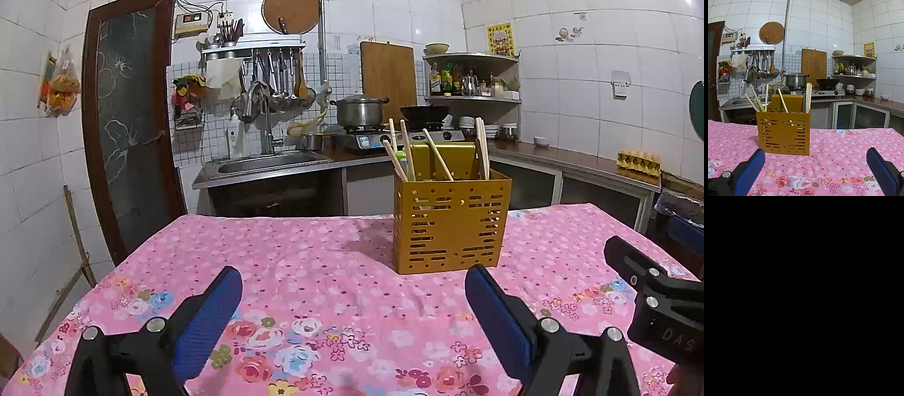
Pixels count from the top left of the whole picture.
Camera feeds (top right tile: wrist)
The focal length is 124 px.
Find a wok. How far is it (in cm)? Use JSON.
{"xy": [828, 82], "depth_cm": 152.3}
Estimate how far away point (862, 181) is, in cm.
23.9
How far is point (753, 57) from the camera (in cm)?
131.8
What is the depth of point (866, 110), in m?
1.375
